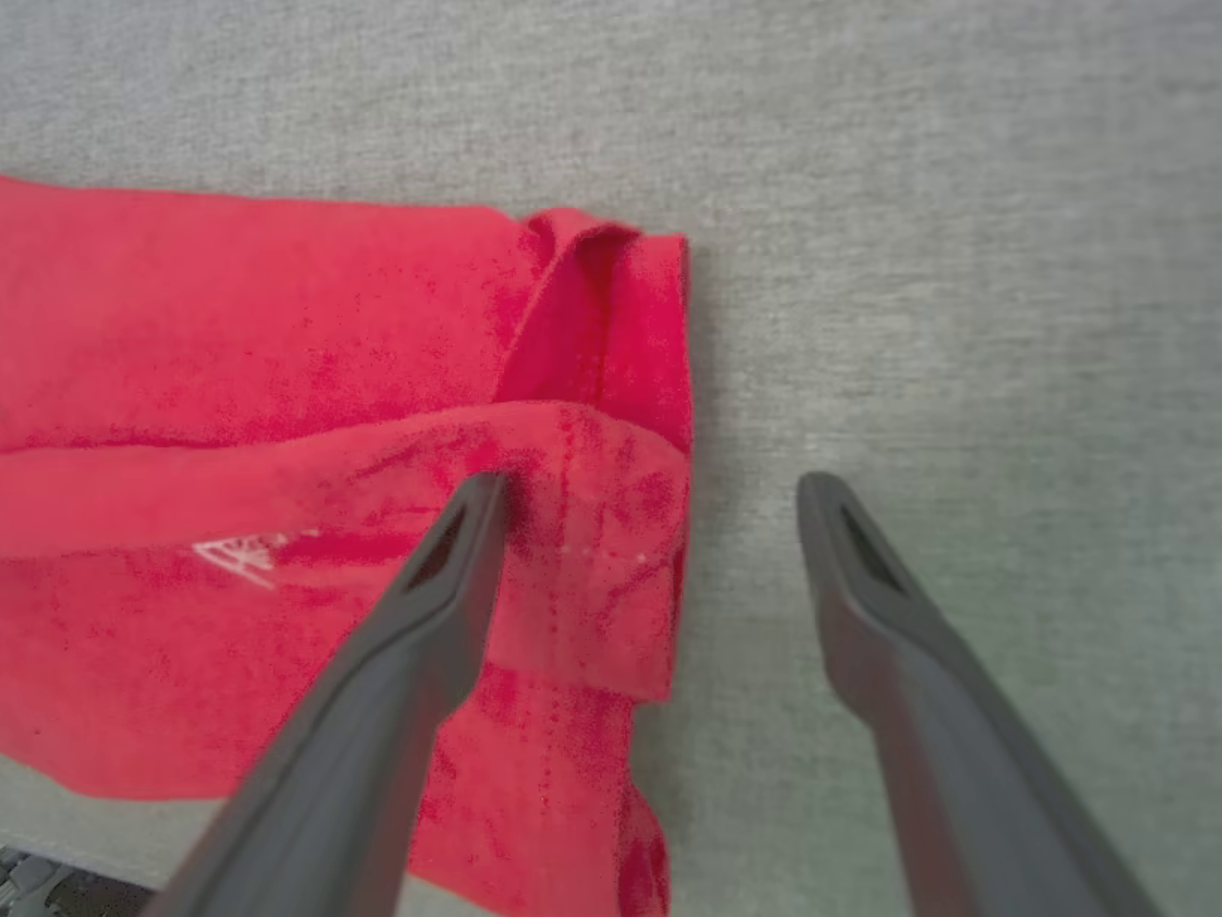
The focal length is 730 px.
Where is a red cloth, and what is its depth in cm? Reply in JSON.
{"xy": [45, 382], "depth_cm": 16.1}
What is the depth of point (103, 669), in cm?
16.3
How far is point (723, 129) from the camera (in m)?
0.127
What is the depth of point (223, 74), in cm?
15.8
